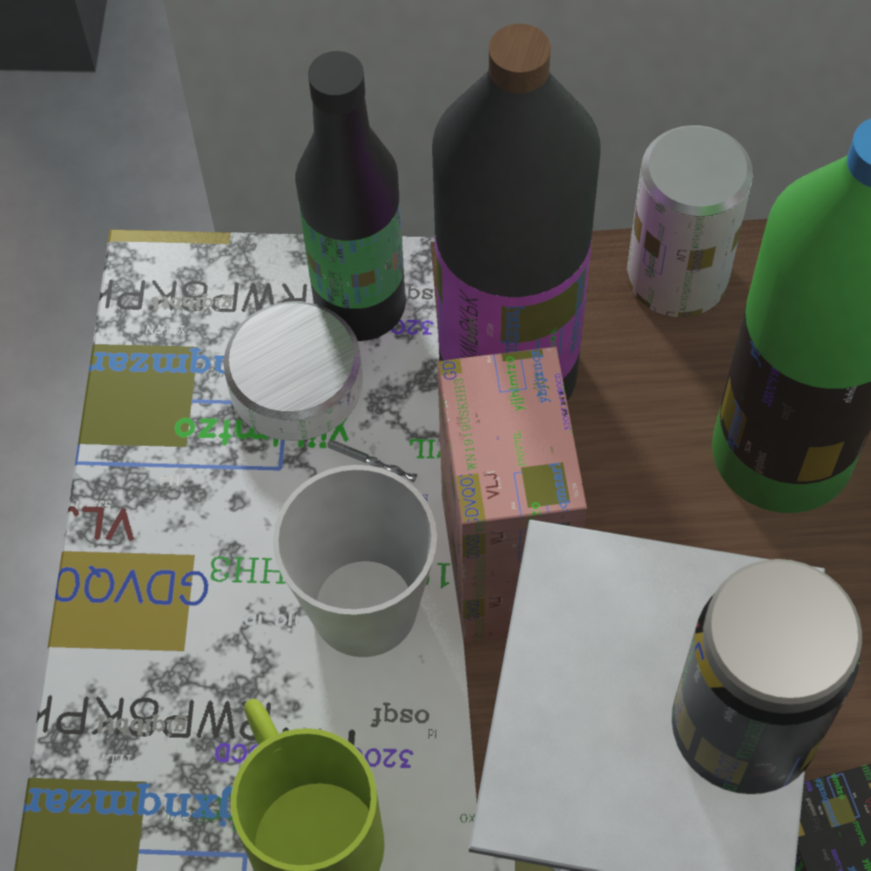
Which is farther out, the jar at (766, 675) or the bottle at (514, 208)?
Answer: bottle
Order point (434, 388) and point (759, 157) by distance to the camera: which is closest?
Answer: point (434, 388)
Is point (360, 373) more distant from the camera than 2 meters?
Answer: No.
